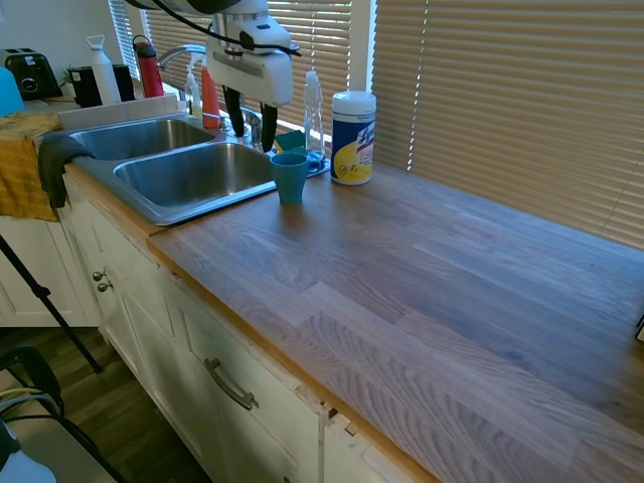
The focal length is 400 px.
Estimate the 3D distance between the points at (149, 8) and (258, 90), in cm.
18.4
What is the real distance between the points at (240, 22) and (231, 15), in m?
0.015
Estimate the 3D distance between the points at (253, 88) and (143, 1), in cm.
18.5
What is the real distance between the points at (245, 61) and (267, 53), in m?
0.066
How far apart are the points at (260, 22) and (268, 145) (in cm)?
19.5
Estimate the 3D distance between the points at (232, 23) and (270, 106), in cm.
12.8
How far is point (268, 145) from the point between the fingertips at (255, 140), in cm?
4.8
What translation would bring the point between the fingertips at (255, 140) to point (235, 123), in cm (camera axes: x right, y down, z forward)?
-3.6, -3.3, 0.2
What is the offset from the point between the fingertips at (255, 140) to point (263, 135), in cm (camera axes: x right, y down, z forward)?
2.2, 0.3, -4.8
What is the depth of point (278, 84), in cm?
60.3
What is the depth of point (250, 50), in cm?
58.8
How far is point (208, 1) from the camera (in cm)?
50.2
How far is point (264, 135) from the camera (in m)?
0.696
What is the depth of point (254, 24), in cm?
58.6
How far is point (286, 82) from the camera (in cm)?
61.1
